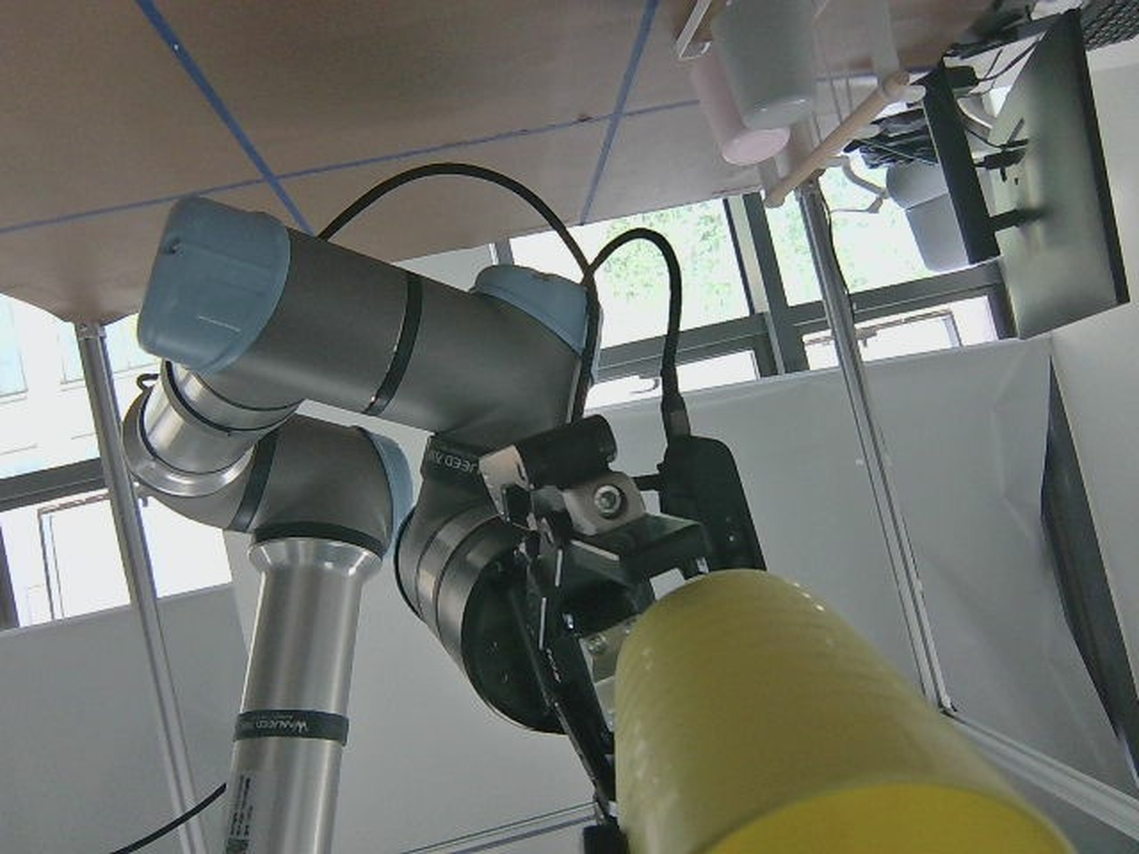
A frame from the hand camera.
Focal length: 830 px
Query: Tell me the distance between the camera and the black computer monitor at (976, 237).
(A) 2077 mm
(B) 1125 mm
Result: B
